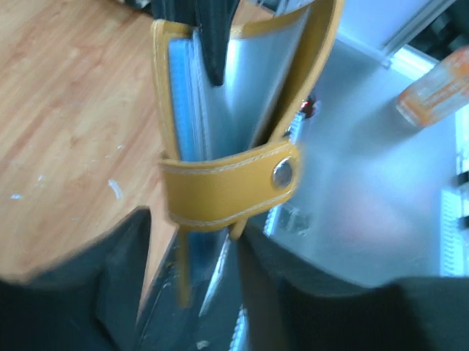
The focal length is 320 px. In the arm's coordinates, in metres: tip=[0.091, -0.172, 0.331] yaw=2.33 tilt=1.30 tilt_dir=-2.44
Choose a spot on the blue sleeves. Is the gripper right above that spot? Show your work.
Blue sleeves: at (182, 95)
Going straight down, the gripper lands at: (193, 218)
Error right in the picture ≈ -0.018 m
Error up in the picture ≈ 0.021 m
Picture right, in the arm's axes = (cos(yaw), sin(yaw)) = (cos(2.33), sin(2.33)) = (-0.688, 0.725)
Picture up, in the arm's axes = (-sin(yaw), cos(yaw)) = (-0.725, -0.688)
Move = error right × picture right + error up × picture up = -0.018 × (-0.688, 0.725) + 0.021 × (-0.725, -0.688) = (-0.003, -0.027) m
New position = tip + move = (0.091, -0.172) + (-0.003, -0.027) = (0.088, -0.199) m
Length of the move = √((-0.003)² + (-0.027)²) = 0.027 m
Lined up (within 0.02 m)? 0.027 ≥ 0.02, so no
